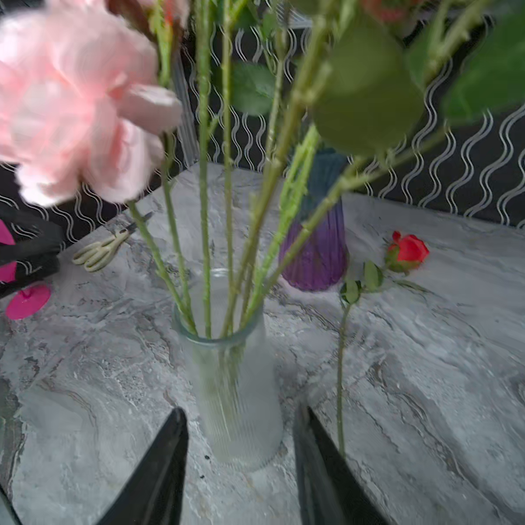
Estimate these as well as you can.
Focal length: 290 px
- If you push the stem near (341, 341) sideways from its left side, as seen from the camera, does it move away from the gripper or toward the gripper?
= away from the gripper
- If the ribbed purple-to-blue vase near (315, 270) were pushed farther away from the gripper in the camera view, which side of the gripper would it end up on, left or right?
= right
